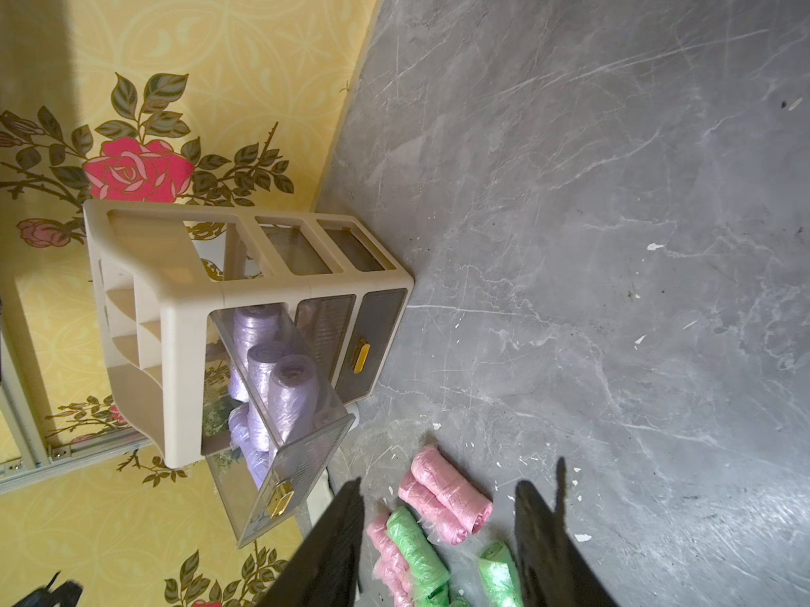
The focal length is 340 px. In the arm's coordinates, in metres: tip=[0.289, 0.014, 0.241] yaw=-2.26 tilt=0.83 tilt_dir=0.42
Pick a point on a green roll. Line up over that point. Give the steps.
Green roll: pixel (495, 563)
Where the gripper would land: (650, 346)
Gap right in the image ~ -0.115 m
Gap up in the image ~ -0.230 m
Image right, in the arm's axes = (cos(yaw), sin(yaw)) = (cos(-2.26), sin(-2.26)) = (-0.636, -0.772)
Image up, in the arm's axes = (-sin(yaw), cos(yaw)) = (0.772, -0.636)
Move = gap right * image right + gap up * image up = -0.115 * (-0.636, -0.772) + (-0.230) * (0.772, -0.636) = (-0.104, 0.235) m
Goal = tip + move = (0.289, 0.014) + (-0.104, 0.235) = (0.185, 0.249) m
Distance to move = sqrt((-0.104)**2 + 0.235**2) = 0.257 m
Lined up before the move (within 0.02 m)? 0.257 >= 0.02, so no
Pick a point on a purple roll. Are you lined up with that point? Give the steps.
Purple roll: pixel (293, 386)
Where the gripper would land: (650, 346)
Gap right in the image ~ -0.201 m
Gap up in the image ~ -0.034 m
Image right, in the arm's axes = (cos(yaw), sin(yaw)) = (cos(-2.26), sin(-2.26)) = (-0.636, -0.772)
Image up, in the arm's axes = (-sin(yaw), cos(yaw)) = (0.772, -0.636)
Move = gap right * image right + gap up * image up = -0.201 * (-0.636, -0.772) + (-0.034) * (0.772, -0.636) = (0.102, 0.177) m
Goal = tip + move = (0.289, 0.014) + (0.102, 0.177) = (0.391, 0.191) m
Distance to move = sqrt(0.102**2 + 0.177**2) = 0.204 m
Lined up (within 0.02 m)? 0.204 >= 0.02, so no
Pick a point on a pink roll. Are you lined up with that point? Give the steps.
Pink roll: pixel (431, 469)
Where the gripper would land: (650, 346)
Gap right in the image ~ -0.209 m
Gap up in the image ~ -0.175 m
Image right, in the arm's axes = (cos(yaw), sin(yaw)) = (cos(-2.26), sin(-2.26)) = (-0.636, -0.772)
Image up, in the arm's axes = (-sin(yaw), cos(yaw)) = (0.772, -0.636)
Move = gap right * image right + gap up * image up = -0.209 * (-0.636, -0.772) + (-0.175) * (0.772, -0.636) = (-0.002, 0.273) m
Goal = tip + move = (0.289, 0.014) + (-0.002, 0.273) = (0.287, 0.287) m
Distance to move = sqrt((-0.002)**2 + 0.273**2) = 0.273 m
Lined up (within 0.02 m)? 0.273 >= 0.02, so no
